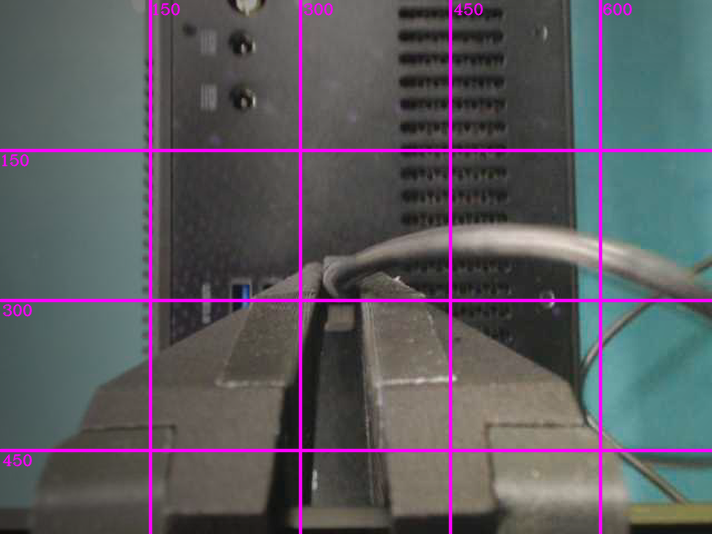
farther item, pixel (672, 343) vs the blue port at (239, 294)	Pixel (672, 343)
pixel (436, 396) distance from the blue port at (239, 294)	4.4 inches
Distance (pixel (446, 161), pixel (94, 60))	8.7 inches
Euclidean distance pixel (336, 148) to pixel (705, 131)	9.7 inches
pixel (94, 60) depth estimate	13.5 inches
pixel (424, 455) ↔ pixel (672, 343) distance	12.4 inches
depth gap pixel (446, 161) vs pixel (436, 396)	4.3 inches
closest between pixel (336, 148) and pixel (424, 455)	Pixel (424, 455)
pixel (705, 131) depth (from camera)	14.0 inches
